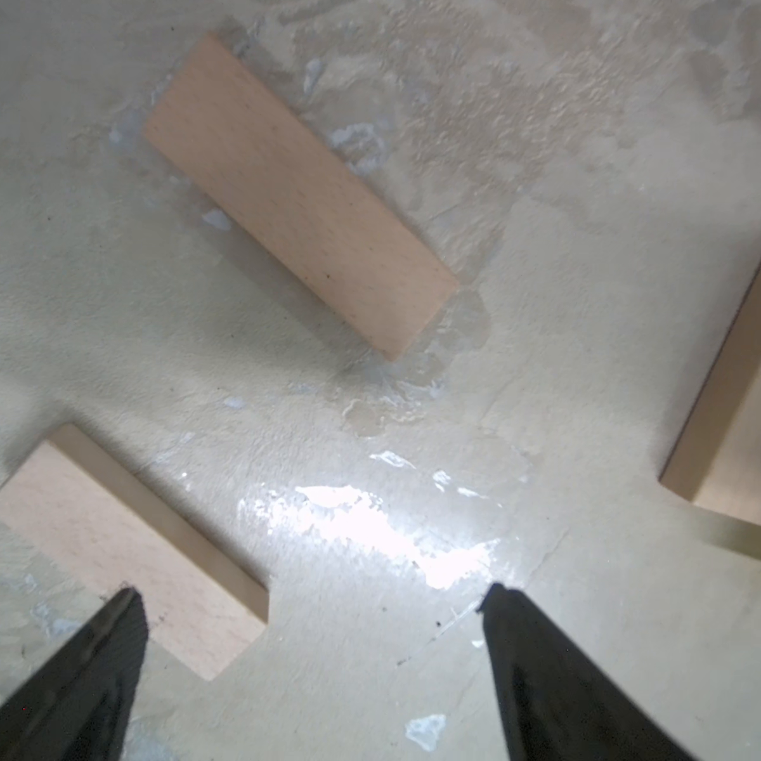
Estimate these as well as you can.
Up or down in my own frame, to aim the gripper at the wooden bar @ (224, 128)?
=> For pointing at the wooden bar @ (224, 128), the required vertical shift in the end effector's frame is up.
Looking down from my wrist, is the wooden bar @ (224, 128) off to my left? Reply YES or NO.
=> YES
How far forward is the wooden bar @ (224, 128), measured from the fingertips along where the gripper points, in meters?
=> In the gripper's forward direction, the gap from the tips to the wooden bar @ (224, 128) measures 0.06 m.
